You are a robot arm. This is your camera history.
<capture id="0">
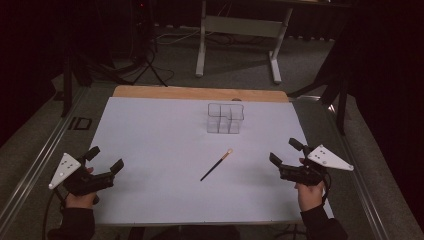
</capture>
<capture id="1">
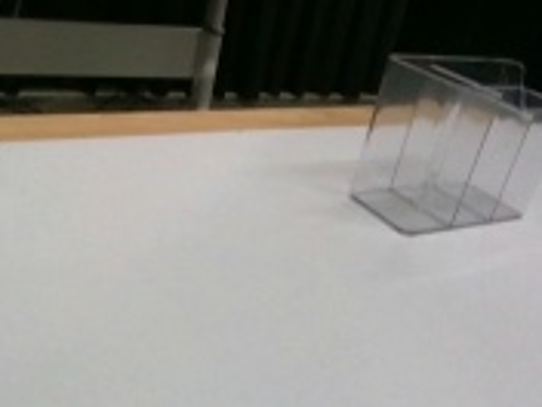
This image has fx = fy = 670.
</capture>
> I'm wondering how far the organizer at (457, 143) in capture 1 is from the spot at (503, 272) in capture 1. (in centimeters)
I'd say 8 cm.
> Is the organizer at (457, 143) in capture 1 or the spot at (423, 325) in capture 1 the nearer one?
It looks like the spot at (423, 325) in capture 1 is nearer.
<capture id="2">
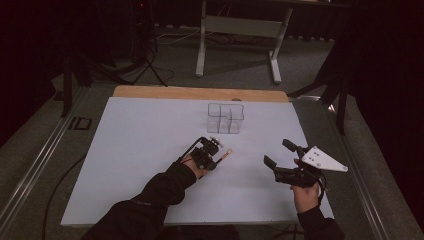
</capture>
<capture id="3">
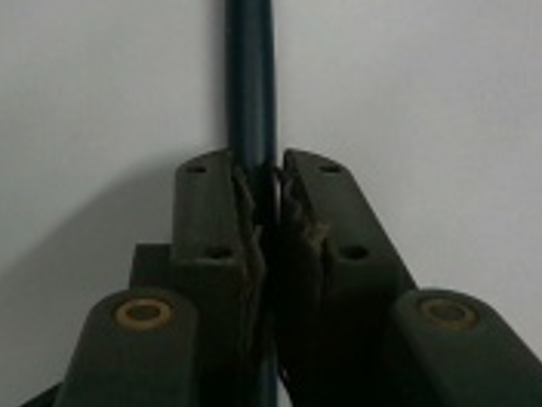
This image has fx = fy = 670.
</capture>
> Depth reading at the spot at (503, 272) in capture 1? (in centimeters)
Close to 43 cm.
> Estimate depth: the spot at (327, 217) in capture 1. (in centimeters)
About 44 cm from the camera.
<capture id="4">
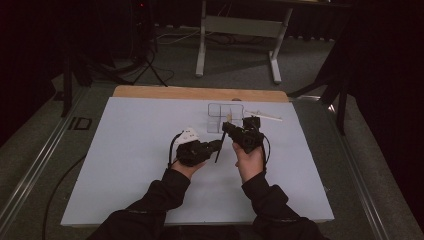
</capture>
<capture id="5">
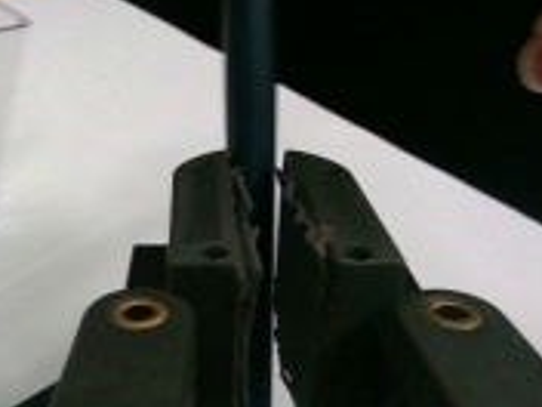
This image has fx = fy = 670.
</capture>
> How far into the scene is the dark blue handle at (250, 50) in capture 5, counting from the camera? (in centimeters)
Depth: 10 cm.
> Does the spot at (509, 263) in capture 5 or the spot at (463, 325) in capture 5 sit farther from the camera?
The spot at (509, 263) in capture 5 is further away.
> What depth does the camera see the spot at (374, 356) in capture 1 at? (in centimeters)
I'd say 32 cm.
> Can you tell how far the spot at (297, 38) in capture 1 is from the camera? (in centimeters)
272 cm, roughly.
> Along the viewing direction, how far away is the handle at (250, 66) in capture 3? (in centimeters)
10 cm or so.
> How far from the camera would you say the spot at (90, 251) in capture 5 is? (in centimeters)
I'd say 28 cm.
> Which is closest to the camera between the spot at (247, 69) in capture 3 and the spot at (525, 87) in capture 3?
Looks like the spot at (247, 69) in capture 3.
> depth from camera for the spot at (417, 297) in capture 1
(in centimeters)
It's 38 cm away.
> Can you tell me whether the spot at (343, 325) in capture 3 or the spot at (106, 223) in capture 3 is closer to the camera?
It looks like the spot at (343, 325) in capture 3 is nearer.
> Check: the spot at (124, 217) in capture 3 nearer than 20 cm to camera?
Yep.
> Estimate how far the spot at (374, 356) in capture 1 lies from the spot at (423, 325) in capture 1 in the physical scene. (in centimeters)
Estimated: 5 cm.
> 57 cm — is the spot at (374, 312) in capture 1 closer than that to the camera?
Yep.
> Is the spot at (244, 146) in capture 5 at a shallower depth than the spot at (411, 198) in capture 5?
Yep.
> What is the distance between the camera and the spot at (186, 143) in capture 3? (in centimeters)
It's roughly 11 cm from the lens.
